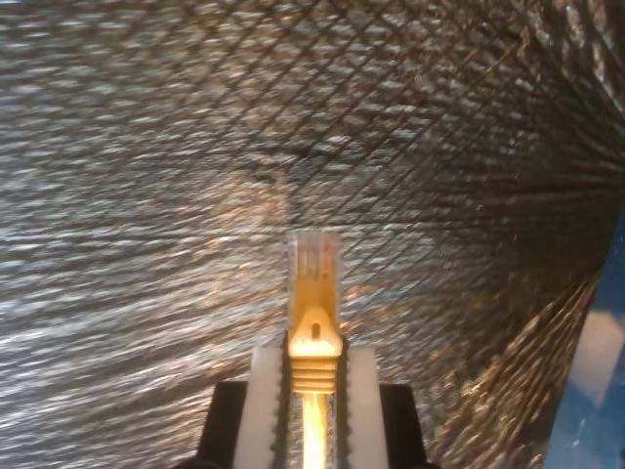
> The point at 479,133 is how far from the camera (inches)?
9.1in
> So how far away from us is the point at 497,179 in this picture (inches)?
9.6in
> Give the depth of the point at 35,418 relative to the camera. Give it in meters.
0.266m
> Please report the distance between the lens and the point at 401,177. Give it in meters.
0.236m
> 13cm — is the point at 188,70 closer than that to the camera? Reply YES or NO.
NO
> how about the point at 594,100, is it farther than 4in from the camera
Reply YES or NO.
YES
